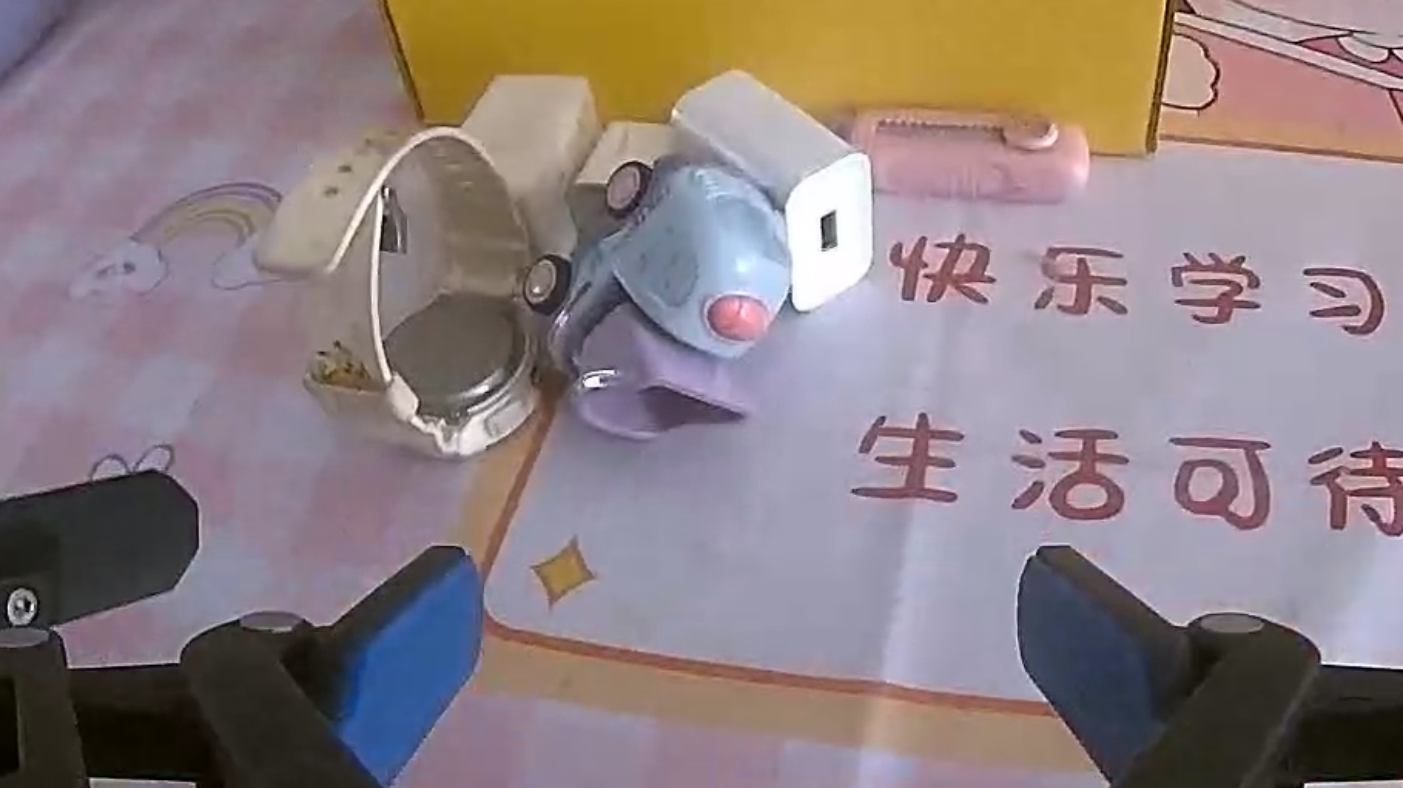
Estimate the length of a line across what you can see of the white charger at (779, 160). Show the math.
Real span ≈ 6.6 cm
Edges: (718, 76), (864, 277)
Span in the image = √((864 - 718)² + (277 - 76)²) = 248 px
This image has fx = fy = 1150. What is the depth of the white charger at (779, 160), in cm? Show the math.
Depth = focal length × real span / span in the image = 1150 × 6.6 / 248 = 30.6 cm
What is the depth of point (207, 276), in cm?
34.0
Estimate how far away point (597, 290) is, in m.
0.26
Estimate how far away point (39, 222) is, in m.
0.38
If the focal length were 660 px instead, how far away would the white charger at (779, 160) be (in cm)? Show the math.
Depth = focal length × real span / span in the image = 660 × 6.6 / 248 = 17.6 cm
